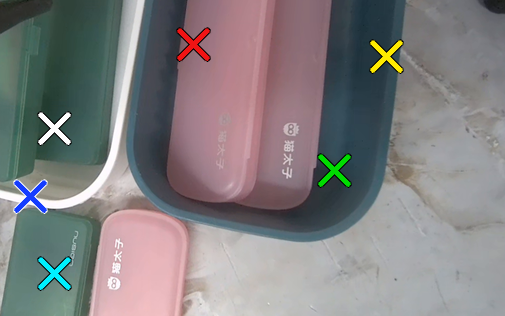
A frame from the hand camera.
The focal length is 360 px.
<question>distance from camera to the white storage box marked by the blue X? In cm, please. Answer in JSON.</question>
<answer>{"estimate_cm": 23.3}</answer>
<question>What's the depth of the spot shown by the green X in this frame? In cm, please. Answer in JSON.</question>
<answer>{"estimate_cm": 28.8}</answer>
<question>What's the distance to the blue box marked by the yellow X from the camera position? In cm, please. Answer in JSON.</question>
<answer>{"estimate_cm": 23.9}</answer>
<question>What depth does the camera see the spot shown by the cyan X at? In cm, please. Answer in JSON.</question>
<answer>{"estimate_cm": 26.8}</answer>
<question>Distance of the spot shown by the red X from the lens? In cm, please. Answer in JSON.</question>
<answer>{"estimate_cm": 27.0}</answer>
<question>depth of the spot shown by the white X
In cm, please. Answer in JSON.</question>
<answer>{"estimate_cm": 27.3}</answer>
